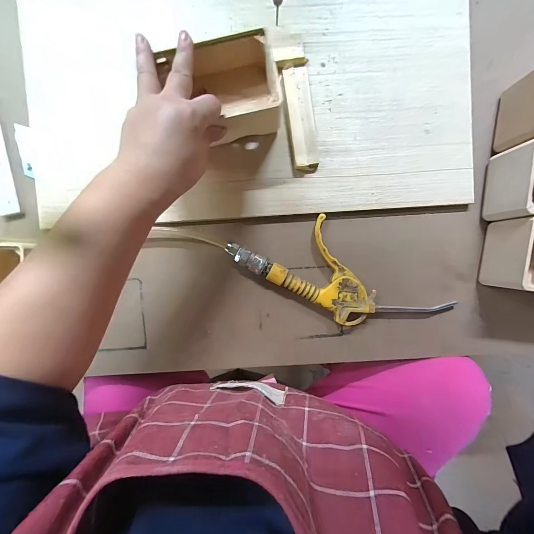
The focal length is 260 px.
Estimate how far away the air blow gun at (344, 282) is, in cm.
29.5
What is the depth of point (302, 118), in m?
0.278
